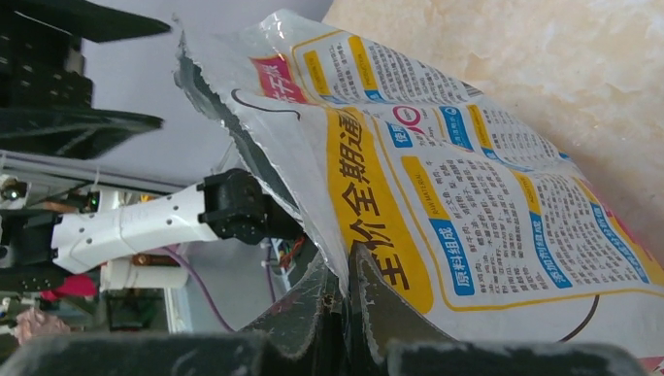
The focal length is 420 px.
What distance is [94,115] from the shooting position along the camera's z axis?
0.860ft

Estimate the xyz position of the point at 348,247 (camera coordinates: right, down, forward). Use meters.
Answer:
(0.006, 0.021, 0.150)

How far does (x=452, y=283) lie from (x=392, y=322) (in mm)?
96

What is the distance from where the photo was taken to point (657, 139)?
0.960 ft

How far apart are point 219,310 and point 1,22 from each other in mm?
638

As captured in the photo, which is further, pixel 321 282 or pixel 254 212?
pixel 254 212

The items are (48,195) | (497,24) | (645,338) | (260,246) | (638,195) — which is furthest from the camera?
(48,195)

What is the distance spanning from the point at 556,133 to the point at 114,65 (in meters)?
0.67

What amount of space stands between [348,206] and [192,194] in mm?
424

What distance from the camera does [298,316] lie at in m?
0.08

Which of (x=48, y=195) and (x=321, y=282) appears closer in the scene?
(x=321, y=282)

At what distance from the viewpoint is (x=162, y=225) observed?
0.53m

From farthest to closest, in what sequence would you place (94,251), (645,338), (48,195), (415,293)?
(48,195)
(94,251)
(645,338)
(415,293)

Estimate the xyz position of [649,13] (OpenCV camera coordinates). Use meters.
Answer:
(0.247, -0.136, 0.310)

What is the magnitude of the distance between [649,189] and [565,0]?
0.616 feet

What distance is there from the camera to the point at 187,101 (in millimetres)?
789

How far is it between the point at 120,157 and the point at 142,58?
21.3cm

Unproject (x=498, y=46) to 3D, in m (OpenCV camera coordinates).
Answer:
(0.169, -0.144, 0.415)

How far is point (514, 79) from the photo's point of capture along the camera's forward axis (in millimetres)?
396

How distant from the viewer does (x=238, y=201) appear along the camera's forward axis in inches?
21.01

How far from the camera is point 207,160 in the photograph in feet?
2.94

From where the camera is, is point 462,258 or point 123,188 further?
point 123,188

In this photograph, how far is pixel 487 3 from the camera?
0.43m
